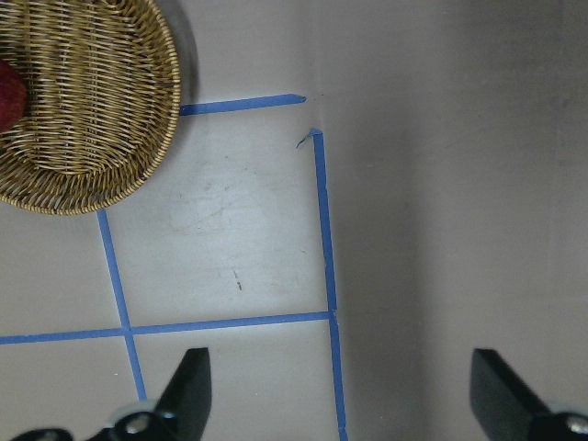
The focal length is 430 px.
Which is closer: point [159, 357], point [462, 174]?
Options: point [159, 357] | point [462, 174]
point [462, 174]
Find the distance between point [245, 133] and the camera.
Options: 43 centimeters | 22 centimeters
43 centimeters
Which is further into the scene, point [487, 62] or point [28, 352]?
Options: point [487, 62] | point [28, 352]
point [28, 352]
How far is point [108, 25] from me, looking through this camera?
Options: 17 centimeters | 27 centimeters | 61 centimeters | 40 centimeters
40 centimeters
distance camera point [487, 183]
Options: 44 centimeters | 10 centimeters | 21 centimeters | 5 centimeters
44 centimeters
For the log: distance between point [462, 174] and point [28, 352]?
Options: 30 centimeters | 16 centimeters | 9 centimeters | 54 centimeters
54 centimeters
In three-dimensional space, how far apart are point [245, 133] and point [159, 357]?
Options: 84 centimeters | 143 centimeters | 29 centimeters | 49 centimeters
29 centimeters
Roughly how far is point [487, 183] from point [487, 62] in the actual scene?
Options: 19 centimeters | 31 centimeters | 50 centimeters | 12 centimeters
12 centimeters
